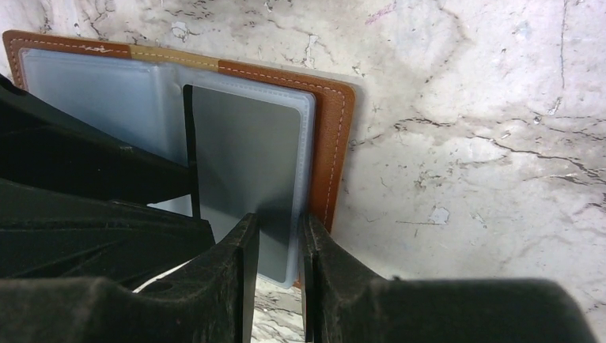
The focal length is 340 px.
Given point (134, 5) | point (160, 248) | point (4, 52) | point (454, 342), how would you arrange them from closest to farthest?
point (454, 342) → point (160, 248) → point (134, 5) → point (4, 52)

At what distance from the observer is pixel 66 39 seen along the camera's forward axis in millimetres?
161

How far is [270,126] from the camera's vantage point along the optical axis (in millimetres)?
131

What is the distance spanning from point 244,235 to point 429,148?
0.238 ft

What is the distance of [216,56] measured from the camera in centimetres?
14.1

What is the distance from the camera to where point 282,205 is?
0.471 feet

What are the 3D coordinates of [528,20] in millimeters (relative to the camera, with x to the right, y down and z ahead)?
(65, -44, 101)

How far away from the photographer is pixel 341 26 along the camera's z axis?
12.0 cm

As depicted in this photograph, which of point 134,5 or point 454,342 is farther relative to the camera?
point 134,5

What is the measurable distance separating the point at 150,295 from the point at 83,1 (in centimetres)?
15.4

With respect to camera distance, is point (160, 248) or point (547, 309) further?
point (160, 248)

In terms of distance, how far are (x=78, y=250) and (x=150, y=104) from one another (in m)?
0.07

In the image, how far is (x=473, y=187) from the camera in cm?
12.5

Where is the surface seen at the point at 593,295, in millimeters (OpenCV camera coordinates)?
(105, 45, 124)

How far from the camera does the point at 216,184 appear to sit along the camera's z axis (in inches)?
6.00

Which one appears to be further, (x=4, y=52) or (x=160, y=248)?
(x=4, y=52)

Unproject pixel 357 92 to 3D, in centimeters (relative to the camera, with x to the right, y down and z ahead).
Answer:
(2.0, -2.9, 12.7)

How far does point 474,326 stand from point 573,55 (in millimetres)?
105

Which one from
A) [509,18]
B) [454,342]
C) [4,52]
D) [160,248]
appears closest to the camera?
[454,342]

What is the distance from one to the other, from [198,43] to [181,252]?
8.6 cm

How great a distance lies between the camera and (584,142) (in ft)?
0.35

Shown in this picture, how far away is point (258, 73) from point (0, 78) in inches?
3.66

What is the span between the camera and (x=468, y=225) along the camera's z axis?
5.16 inches
